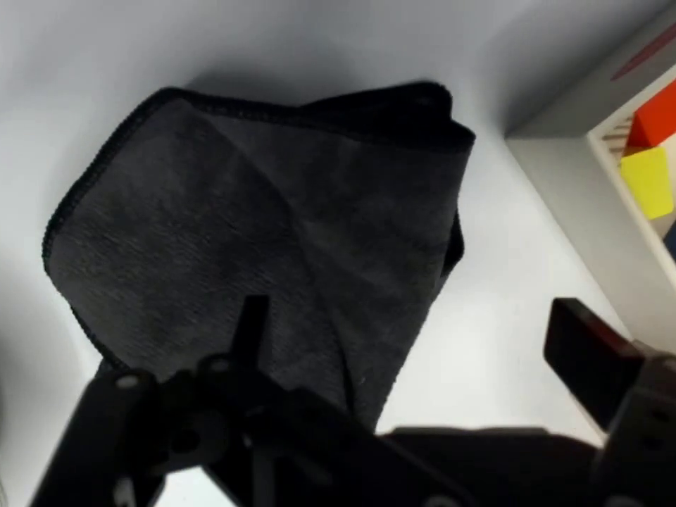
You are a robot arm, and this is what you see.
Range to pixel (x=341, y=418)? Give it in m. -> 0.091 m
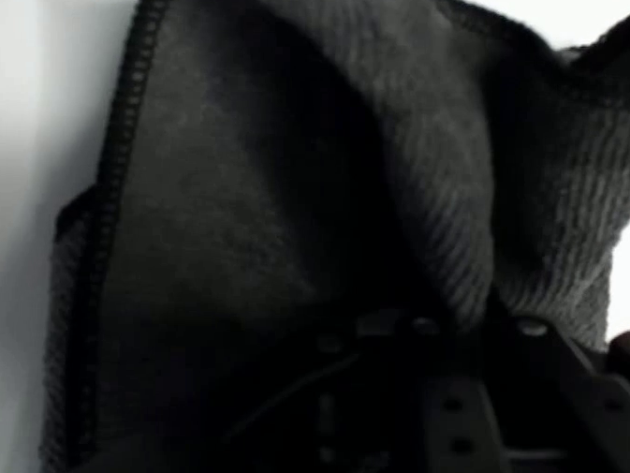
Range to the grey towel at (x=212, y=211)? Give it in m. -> 0.137 m
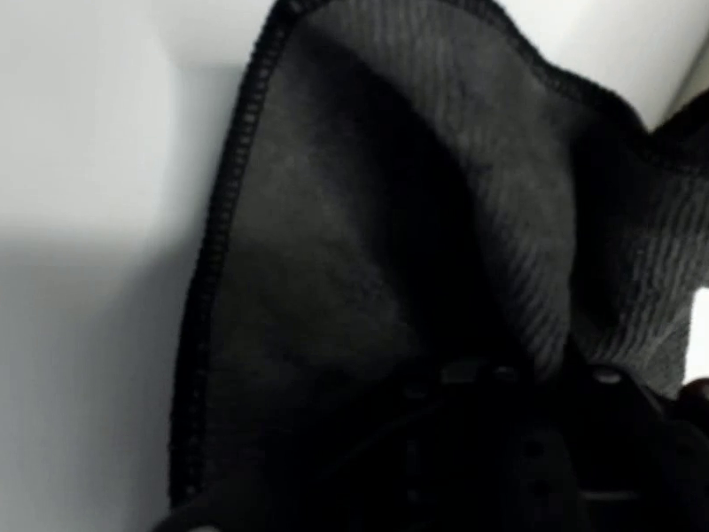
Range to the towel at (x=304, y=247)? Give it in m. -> 0.139 m
